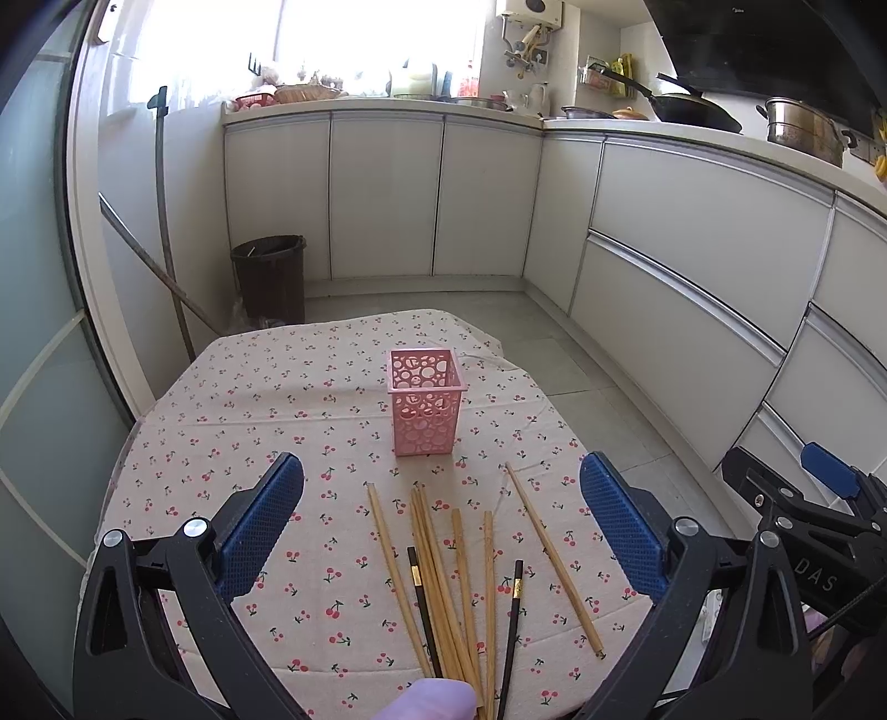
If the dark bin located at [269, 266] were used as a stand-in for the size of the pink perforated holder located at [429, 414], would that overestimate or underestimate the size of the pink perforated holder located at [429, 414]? overestimate
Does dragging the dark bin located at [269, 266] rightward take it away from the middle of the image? no
